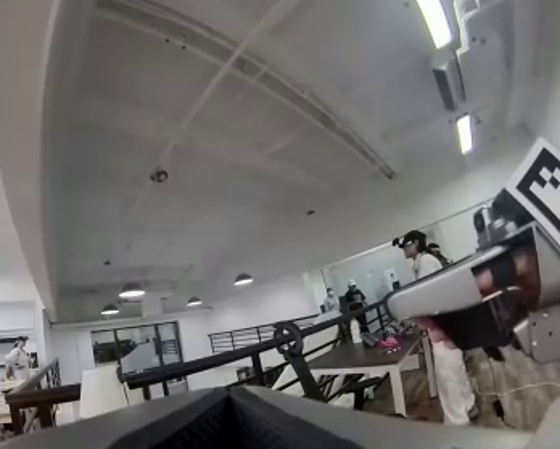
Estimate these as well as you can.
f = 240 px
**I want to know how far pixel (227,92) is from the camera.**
Approximately 240.9 centimetres.

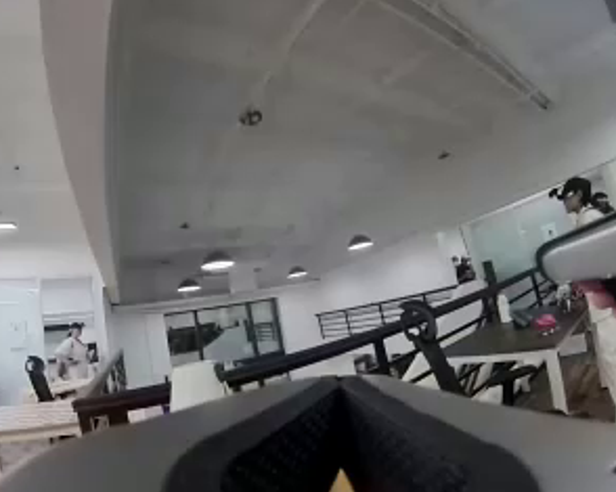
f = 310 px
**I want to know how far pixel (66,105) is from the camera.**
Approximately 101.6 centimetres.

